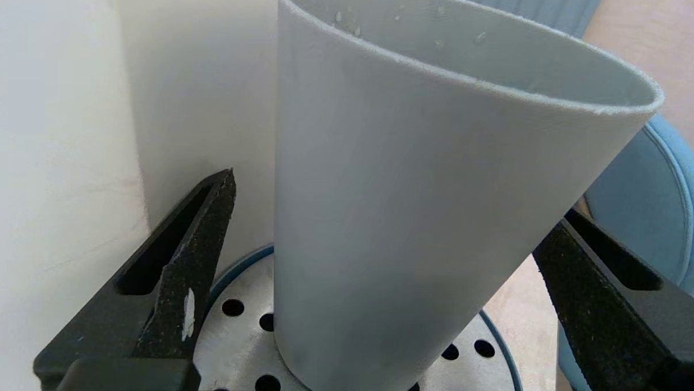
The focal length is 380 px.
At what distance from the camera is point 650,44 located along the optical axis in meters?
0.845

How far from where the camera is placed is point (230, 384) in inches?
5.12

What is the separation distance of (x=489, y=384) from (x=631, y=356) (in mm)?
80

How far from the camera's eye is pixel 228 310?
6.25 inches

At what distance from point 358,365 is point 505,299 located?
0.537 feet

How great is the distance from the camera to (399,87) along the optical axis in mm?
55

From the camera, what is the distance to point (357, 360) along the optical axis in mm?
107

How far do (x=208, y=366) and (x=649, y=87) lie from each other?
15.1 cm

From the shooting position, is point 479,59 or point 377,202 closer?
point 377,202

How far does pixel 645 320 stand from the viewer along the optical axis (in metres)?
0.072

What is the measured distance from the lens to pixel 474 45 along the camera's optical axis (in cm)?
11.3

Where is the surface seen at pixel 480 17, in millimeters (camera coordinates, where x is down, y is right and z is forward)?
(-52, 39, 109)

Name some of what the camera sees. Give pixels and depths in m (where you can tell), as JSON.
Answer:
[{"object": "grey-blue cup", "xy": [410, 204]}, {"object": "round perforated drip tray", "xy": [242, 325], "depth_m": 0.149}]

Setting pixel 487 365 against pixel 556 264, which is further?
pixel 487 365

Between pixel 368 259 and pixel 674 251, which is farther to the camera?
pixel 674 251

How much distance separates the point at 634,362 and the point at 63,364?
106 millimetres

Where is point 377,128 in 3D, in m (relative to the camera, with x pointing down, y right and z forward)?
(-0.011, 0.005, 0.061)

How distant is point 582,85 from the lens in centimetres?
9.6
